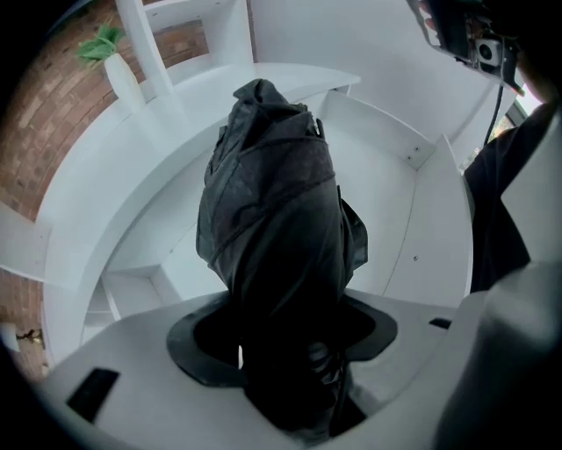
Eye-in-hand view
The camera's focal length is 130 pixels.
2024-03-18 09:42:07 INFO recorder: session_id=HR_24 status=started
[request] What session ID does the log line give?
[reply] The session ID is HR_24.
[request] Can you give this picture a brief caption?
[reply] Black fabric item above white furniture
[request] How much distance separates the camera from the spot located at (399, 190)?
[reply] ~214 millimetres.
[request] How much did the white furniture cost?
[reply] Can't tell from the photo
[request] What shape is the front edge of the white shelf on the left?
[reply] It looks curved, like an arc.
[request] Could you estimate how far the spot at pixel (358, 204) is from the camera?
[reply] ~201 millimetres.
